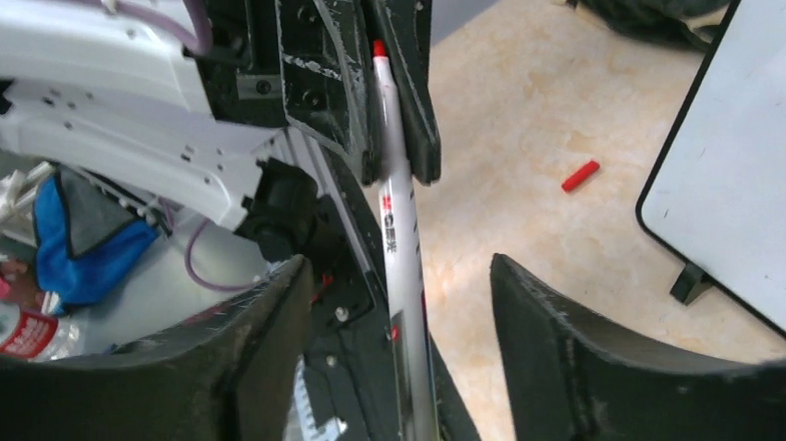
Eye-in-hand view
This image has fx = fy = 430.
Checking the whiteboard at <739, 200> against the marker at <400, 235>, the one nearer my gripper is the marker.
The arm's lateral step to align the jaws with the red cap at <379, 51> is 0.006 metres left.
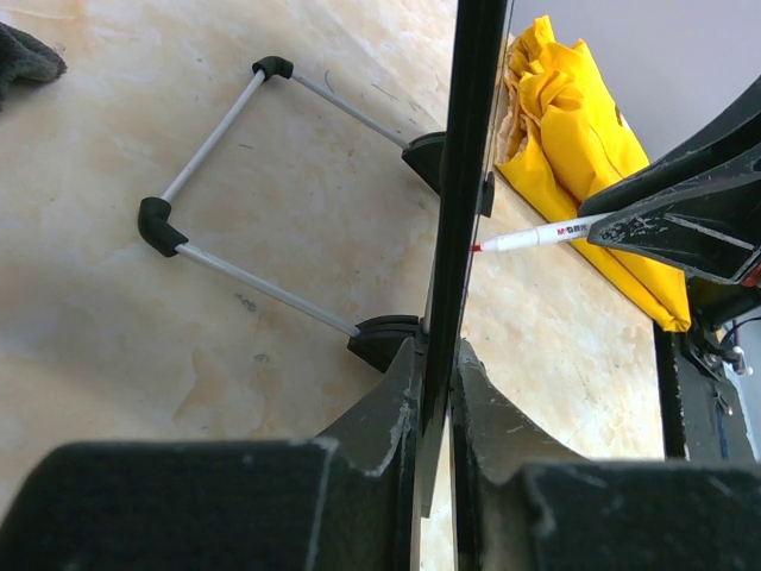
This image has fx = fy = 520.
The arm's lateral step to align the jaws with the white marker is 0.059 metres right.
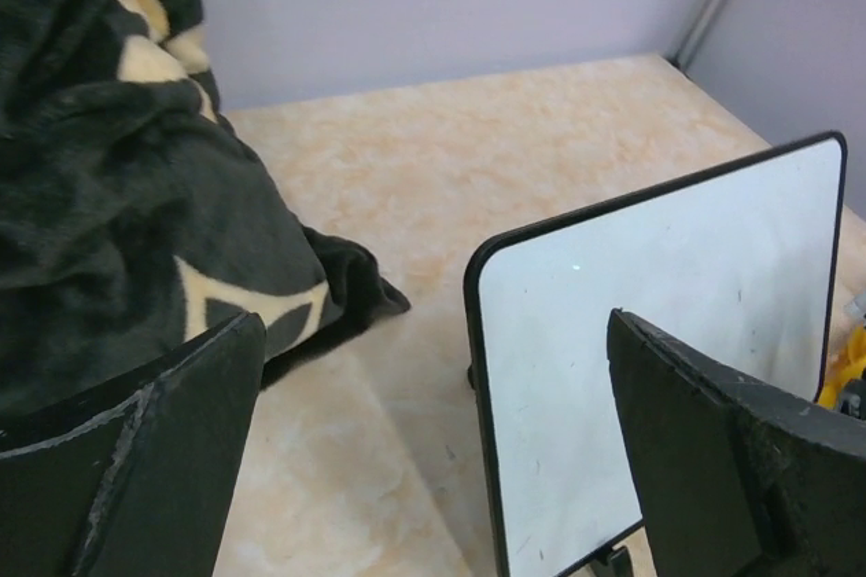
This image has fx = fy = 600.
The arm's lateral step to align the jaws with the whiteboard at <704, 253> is 0.152 metres right.
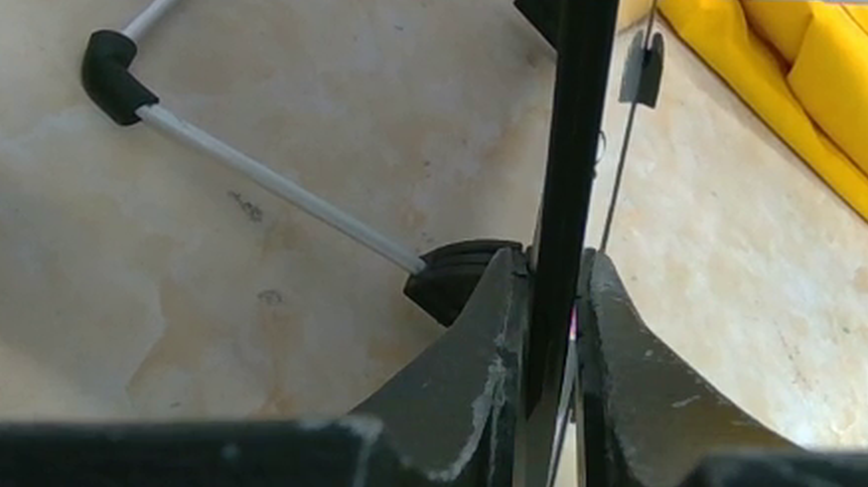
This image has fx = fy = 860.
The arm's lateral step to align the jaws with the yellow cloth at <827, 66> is 0.142 metres right.
